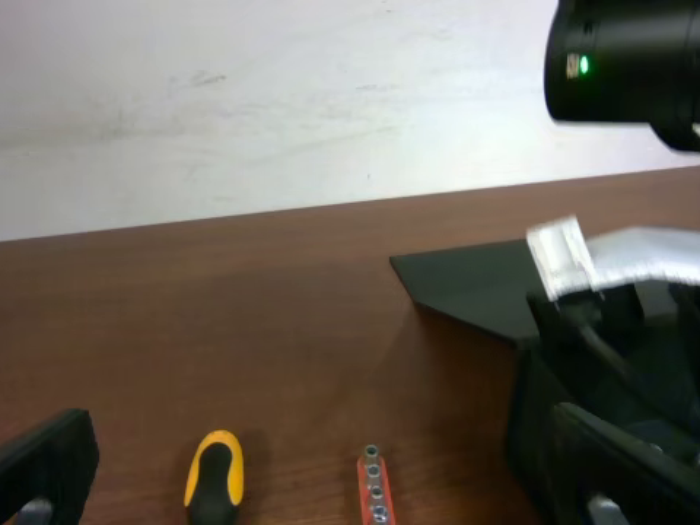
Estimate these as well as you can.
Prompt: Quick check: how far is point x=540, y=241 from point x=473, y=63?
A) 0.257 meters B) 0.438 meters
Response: B) 0.438 meters

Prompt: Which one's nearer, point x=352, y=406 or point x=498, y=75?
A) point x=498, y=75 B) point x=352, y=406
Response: B) point x=352, y=406

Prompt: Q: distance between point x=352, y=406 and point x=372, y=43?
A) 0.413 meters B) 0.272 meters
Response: A) 0.413 meters

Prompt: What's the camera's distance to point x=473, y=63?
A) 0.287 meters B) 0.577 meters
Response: B) 0.577 meters

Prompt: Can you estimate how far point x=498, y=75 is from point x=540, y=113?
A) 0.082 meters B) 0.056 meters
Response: A) 0.082 meters

